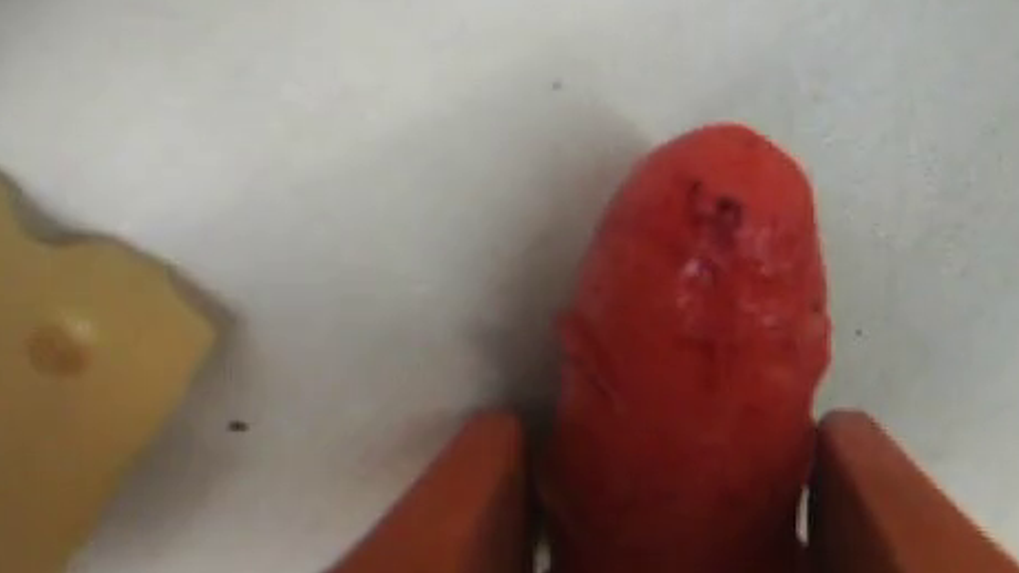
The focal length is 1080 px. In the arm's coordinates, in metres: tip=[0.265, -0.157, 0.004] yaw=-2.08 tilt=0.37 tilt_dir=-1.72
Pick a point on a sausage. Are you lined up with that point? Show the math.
Sausage: at (692, 284)
Where the gripper would land: (670, 500)
Gap right in the picture: about -0.004 m
Gap up in the picture: about 0.030 m
Picture right, in the arm's axes = (cos(yaw), sin(yaw)) = (cos(-2.08), sin(-2.08)) = (-0.487, -0.873)
Picture up, in the arm's axes = (-sin(yaw), cos(yaw)) = (0.873, -0.487)
Move = gap right * picture right + gap up * picture up = -0.004 * (-0.487, -0.873) + 0.030 * (0.873, -0.487) = (0.028, -0.011) m
New position = tip + move = (0.265, -0.157) + (0.028, -0.011) = (0.293, -0.168) m
Length of the move = sqrt(0.028^2 + (-0.011)^2) = 0.030 m
Lined up (within 0.02 m)? 0.030 >= 0.02, so no
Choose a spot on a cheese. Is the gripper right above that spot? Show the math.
Cheese: at (40, 370)
Where the gripper would land: (670, 500)
Gap right in the picture: about -0.058 m
Gap up in the picture: about 0.022 m
Picture right, in the arm's axes = (cos(yaw), sin(yaw)) = (cos(-2.08), sin(-2.08)) = (-0.487, -0.873)
Picture up, in the arm's axes = (-sin(yaw), cos(yaw)) = (0.873, -0.487)
Move = gap right * picture right + gap up * picture up = -0.058 * (-0.487, -0.873) + 0.022 * (0.873, -0.487) = (0.047, 0.040) m
New position = tip + move = (0.265, -0.157) + (0.047, 0.040) = (0.312, -0.117) m
Length of the move = sqrt(0.047^2 + 0.040^2) = 0.062 m
Lined up (within 0.02 m)? 0.062 >= 0.02, so no
